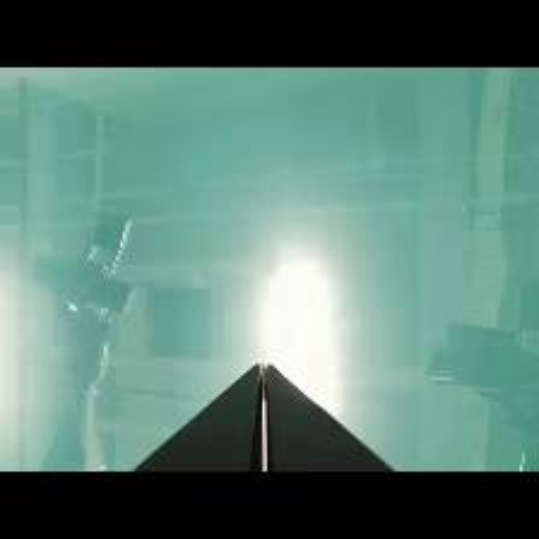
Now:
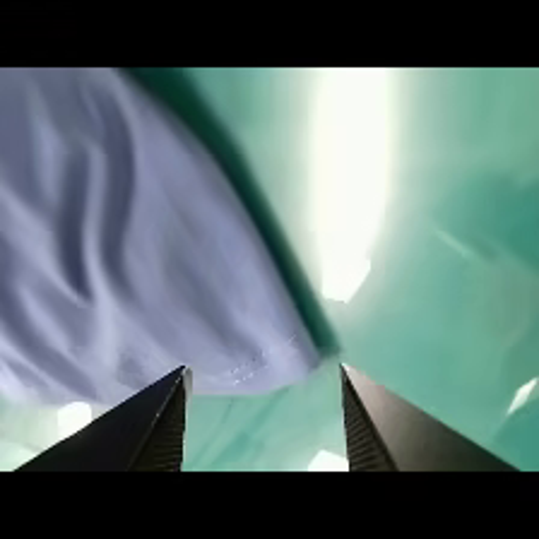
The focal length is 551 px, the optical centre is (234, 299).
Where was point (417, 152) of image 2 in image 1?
[361, 375]
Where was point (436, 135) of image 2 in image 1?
[371, 365]
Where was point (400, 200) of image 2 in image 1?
[355, 406]
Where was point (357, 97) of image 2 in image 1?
[321, 344]
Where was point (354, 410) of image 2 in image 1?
on the gripper
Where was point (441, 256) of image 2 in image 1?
[385, 441]
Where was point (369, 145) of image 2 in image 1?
[331, 372]
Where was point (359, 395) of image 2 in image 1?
on the gripper
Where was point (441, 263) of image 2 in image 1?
[386, 446]
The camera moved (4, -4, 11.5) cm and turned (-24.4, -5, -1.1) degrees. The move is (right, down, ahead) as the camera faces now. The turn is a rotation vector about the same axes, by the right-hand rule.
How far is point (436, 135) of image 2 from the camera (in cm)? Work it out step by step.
Same point in image 1: (371, 365)
Lens distortion: small
With the camera's turn undone = (371, 365) rotated by (24.4, 5, 1.1) degrees = (432, 126)
Shift in y = 126 - 135 = -9 px, too small to triangulate
Depth by eye ≈ 20.9 cm
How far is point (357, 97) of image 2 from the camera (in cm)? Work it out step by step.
Same point in image 1: (321, 344)
Lens distortion: small
With the camera's turn undone = (321, 344) rotated by (24.4, 5, 1.1) degrees = (380, 102)
Shift in x = 380 - 357 = 23 px
Pixels from centre = 380 - 234 = 146 px
Depth = (focal length * move right - pixels from centre * move ahead) / shift = (551 * 4 - 146 * 11.5) / 23 = (2204 - 1679) / 23 = 525 / 23 = 22.8 cm
